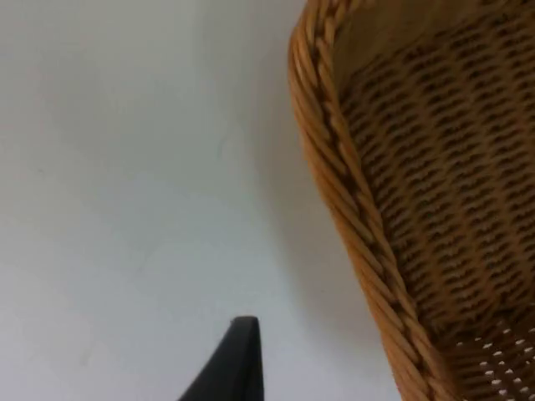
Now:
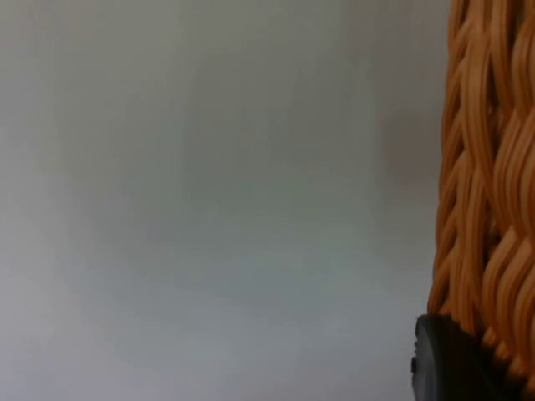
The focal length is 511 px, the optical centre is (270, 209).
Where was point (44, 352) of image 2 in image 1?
out of view
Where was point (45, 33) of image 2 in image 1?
out of view
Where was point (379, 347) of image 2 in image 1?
out of view
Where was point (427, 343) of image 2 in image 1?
on the gripper
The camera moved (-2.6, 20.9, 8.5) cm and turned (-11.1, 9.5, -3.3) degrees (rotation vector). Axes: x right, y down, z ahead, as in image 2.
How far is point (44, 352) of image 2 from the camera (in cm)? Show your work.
In image 1: out of view, so can't triangulate
Depth ≈ 20.9 cm
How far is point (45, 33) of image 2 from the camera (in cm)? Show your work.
In image 1: out of view, so can't triangulate
Depth ≈ 18.1 cm
